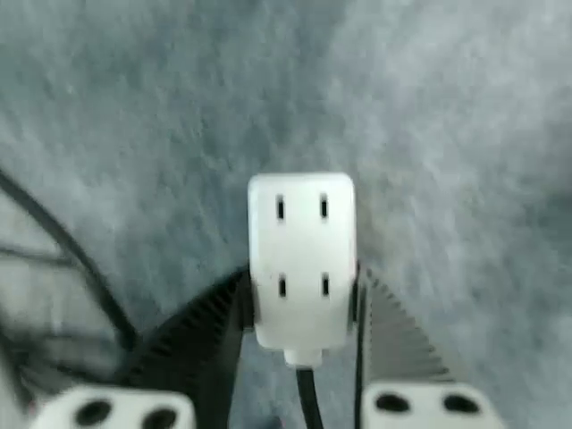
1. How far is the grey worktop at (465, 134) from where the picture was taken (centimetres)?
12.0 centimetres
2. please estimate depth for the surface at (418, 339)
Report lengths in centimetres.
9.3 centimetres
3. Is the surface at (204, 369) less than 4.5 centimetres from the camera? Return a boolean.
False
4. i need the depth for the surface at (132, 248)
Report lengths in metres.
0.146 metres
